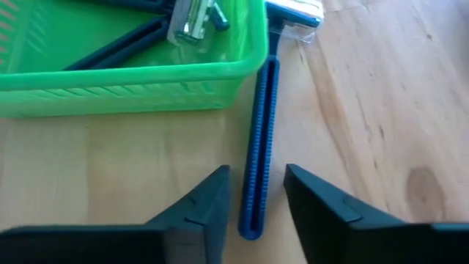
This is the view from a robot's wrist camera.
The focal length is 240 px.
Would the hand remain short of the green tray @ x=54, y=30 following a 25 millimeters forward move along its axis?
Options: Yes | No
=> Yes
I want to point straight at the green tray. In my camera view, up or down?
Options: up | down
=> up
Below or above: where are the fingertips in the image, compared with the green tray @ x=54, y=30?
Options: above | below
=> below
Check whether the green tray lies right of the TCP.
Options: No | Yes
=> No
